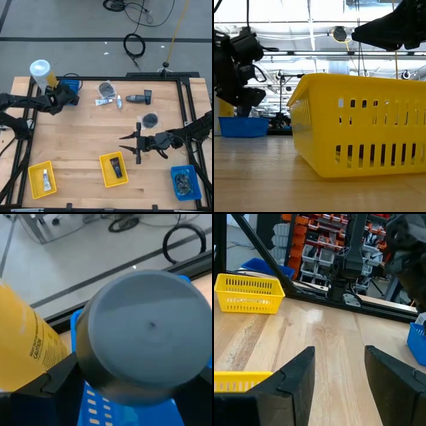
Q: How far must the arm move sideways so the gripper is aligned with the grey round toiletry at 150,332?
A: 4 millimeters to the right.
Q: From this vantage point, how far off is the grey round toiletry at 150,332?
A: 63 millimeters.
